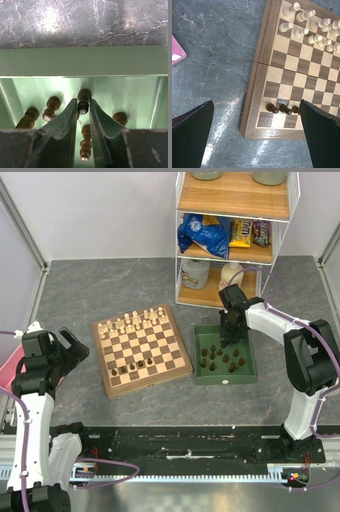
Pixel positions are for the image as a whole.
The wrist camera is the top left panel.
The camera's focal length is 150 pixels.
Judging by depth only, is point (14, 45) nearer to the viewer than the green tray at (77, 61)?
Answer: no
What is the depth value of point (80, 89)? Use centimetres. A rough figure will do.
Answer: 16 cm
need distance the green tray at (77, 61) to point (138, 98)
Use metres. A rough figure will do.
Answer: 0.09 m
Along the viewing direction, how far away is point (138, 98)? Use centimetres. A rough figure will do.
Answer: 16 cm
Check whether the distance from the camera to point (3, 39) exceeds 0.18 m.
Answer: no
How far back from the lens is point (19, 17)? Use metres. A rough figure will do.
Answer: 0.13 m
